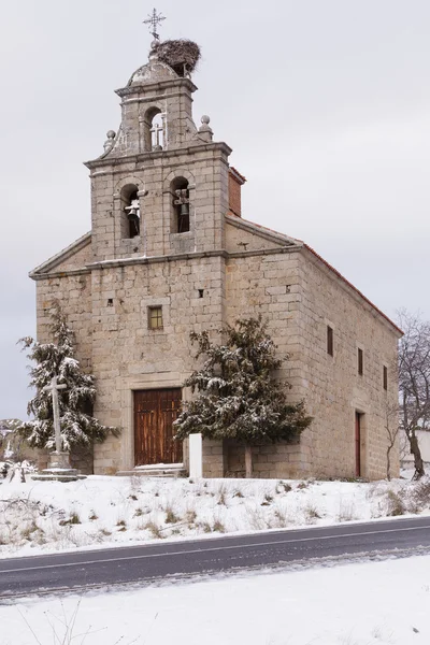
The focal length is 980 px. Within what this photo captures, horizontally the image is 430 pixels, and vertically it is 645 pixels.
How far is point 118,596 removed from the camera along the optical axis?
32.0 ft

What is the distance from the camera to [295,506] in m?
20.1

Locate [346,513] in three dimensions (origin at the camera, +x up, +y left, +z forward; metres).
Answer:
(-3.76, -2.60, 19.25)

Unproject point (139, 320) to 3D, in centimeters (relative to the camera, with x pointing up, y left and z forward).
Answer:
(5, 217, 2792)

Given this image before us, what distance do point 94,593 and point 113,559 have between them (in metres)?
3.12

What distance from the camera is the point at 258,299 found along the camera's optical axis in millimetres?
27203

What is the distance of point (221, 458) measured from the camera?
26.3m

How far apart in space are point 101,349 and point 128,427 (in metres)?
2.42

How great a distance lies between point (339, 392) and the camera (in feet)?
100

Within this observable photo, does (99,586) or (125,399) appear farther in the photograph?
(125,399)

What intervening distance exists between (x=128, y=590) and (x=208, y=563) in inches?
84.2

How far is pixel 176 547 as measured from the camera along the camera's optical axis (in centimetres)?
1427

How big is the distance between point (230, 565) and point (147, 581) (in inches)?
55.8

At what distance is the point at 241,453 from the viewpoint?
87.5 feet

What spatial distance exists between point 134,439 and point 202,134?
8.97 metres

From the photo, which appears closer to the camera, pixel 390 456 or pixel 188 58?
pixel 188 58

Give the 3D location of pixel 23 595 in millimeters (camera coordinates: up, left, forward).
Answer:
(-2787, 1962, 9984)

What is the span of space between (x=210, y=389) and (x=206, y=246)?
4.17 m

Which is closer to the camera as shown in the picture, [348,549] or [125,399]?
[348,549]

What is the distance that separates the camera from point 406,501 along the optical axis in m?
20.8

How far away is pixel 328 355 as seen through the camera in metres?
29.7

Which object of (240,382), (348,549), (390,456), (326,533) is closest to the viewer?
(348,549)

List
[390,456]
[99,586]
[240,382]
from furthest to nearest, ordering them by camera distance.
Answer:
[390,456] → [240,382] → [99,586]
